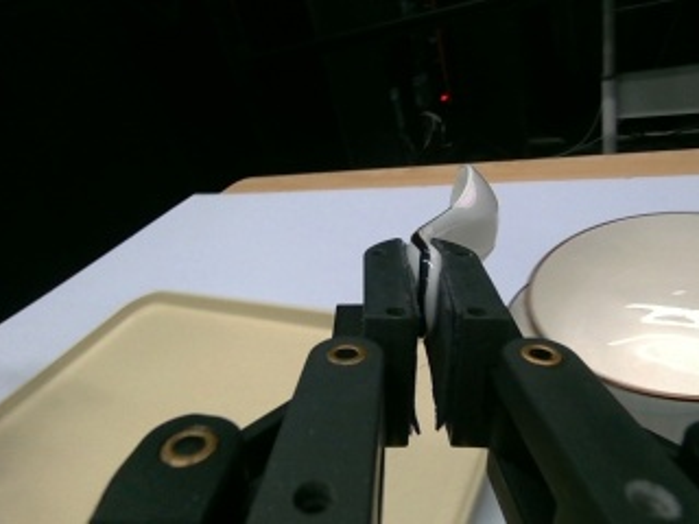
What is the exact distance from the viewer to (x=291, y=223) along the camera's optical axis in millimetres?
535

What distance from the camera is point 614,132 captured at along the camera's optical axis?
147.7cm

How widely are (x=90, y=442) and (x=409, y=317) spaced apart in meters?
0.334

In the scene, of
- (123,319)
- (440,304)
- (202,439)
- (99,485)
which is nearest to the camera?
(202,439)

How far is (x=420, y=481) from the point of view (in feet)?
0.747

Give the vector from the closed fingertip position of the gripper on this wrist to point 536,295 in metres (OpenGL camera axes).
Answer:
(0.069, -0.009, -0.096)

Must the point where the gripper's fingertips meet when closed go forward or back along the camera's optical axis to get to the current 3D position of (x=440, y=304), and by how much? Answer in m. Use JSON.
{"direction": "back", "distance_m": 0.022}

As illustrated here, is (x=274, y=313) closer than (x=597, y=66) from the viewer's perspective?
Yes

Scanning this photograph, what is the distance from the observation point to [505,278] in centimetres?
34.0

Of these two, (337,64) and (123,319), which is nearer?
(123,319)

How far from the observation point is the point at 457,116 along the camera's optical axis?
72.58 inches

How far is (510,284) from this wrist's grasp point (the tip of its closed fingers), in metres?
0.242

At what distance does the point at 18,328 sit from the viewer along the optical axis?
1.750ft

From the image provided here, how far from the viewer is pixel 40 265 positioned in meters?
1.036

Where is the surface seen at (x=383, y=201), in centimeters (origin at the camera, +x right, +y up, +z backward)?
(3.7, 6.4, -50.9)

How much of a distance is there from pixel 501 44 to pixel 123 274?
1474 millimetres

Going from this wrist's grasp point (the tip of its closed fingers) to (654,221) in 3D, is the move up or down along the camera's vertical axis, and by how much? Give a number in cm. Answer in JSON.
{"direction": "up", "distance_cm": 2.6}

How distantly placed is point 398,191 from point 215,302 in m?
0.228

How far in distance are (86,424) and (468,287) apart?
0.355 meters

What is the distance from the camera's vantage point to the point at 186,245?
1.895 ft

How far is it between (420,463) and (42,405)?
1.041 feet

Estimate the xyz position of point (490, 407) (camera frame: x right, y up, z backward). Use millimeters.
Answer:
(23, -23, -75)

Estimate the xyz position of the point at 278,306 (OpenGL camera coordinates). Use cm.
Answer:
(-5.5, -3.5, -37.7)

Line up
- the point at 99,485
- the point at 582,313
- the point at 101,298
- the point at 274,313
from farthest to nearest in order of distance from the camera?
the point at 101,298 → the point at 274,313 → the point at 99,485 → the point at 582,313

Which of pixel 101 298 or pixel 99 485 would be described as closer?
pixel 99 485

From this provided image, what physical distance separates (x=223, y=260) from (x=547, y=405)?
47.9 centimetres

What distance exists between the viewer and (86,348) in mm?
437
